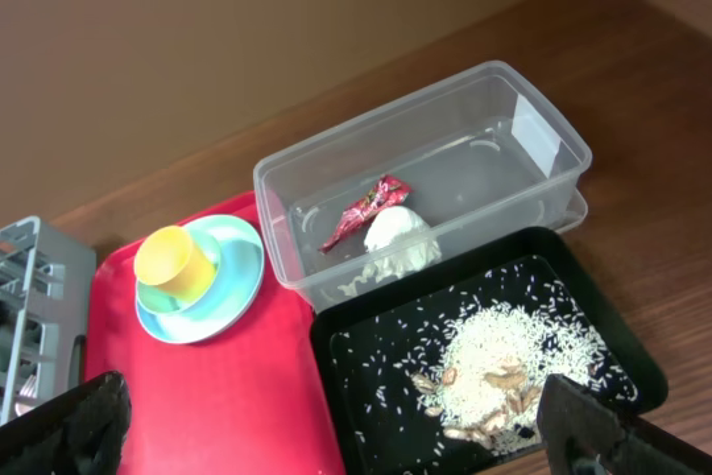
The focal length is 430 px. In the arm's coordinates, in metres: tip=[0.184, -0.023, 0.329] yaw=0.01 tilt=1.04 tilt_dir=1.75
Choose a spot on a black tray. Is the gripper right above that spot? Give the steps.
Black tray: at (388, 440)
Going straight down, the gripper lands: below the image
Gap right in the image ≈ -0.043 m
Gap up in the image ≈ 0.038 m
Image right, in the arm's axes = (cos(yaw), sin(yaw)) = (cos(0.01), sin(0.01)) = (1.000, 0.010)
Image up, in the arm's axes = (-sin(yaw), cos(yaw)) = (-0.010, 1.000)
Move = gap right × image right + gap up × image up = -0.043 × (1.000, 0.010) + 0.038 × (-0.010, 1.000) = (-0.043, 0.038) m
New position = tip + move = (0.184, -0.023) + (-0.043, 0.038) = (0.141, 0.015) m
Length of the move = √((-0.043)² + 0.038²) = 0.057 m
Lined up (within 0.02 m)? 0.057 ≥ 0.02, so no
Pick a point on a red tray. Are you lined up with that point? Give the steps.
Red tray: at (230, 411)
Going straight down, the gripper lands: below the image
Gap right in the image ≈ -0.212 m
Gap up in the image ≈ 0.072 m
Image right, in the arm's axes = (cos(yaw), sin(yaw)) = (cos(0.01), sin(0.01)) = (1.000, 0.010)
Image up, in the arm's axes = (-sin(yaw), cos(yaw)) = (-0.010, 1.000)
Move = gap right × image right + gap up × image up = -0.212 × (1.000, 0.010) + 0.072 × (-0.010, 1.000) = (-0.213, 0.070) m
New position = tip + move = (0.184, -0.023) + (-0.213, 0.070) = (-0.029, 0.047) m
Length of the move = √((-0.213)² + 0.070²) = 0.224 m
Lined up (within 0.02 m)? 0.224 ≥ 0.02, so no
